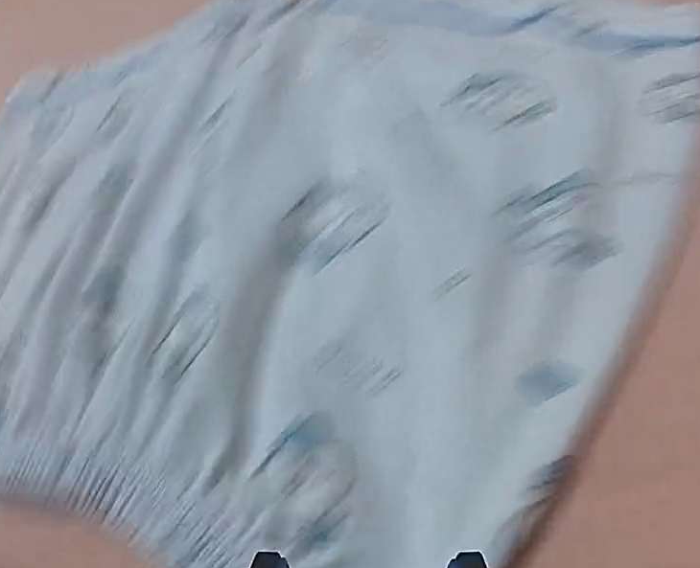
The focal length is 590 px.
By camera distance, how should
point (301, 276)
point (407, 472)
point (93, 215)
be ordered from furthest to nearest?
point (93, 215), point (301, 276), point (407, 472)

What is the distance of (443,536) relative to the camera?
0.124 m

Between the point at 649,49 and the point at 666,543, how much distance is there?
0.664 feet

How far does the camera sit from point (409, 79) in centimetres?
23.3

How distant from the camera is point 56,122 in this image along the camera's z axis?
0.314 metres

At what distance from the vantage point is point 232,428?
0.157m

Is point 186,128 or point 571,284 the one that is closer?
point 571,284

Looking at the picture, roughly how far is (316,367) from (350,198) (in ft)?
0.209

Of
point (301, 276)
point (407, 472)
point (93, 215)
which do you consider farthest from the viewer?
point (93, 215)

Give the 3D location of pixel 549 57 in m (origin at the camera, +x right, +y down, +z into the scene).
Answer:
(0.080, -0.097, 0.225)

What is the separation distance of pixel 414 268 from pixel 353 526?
0.076m

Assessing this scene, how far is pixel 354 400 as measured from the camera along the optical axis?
0.497 feet

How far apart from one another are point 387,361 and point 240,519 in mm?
57

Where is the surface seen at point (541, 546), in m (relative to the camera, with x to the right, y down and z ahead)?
(0.043, 0.057, 0.117)

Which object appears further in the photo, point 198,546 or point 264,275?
point 264,275

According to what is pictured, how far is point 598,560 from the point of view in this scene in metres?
0.111

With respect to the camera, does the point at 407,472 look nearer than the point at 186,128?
Yes

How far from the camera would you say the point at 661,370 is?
0.440 ft

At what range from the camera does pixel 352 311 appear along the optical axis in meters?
0.169

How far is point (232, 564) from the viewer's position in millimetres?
133

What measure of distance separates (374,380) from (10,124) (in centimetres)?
33.3

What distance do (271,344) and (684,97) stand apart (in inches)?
6.99

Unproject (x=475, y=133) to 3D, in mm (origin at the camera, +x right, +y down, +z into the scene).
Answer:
(43, -55, 203)
